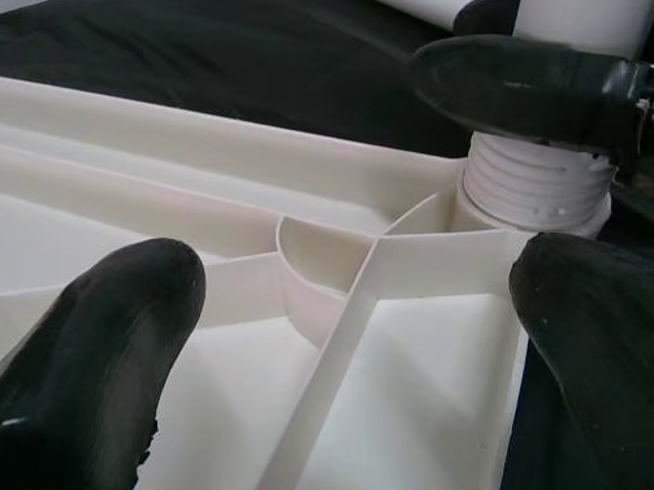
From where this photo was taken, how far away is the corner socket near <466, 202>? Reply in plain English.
18.4cm or so.
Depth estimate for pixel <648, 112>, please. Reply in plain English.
Approximately 12.8cm.
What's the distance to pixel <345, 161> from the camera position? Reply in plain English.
21.6cm, roughly.
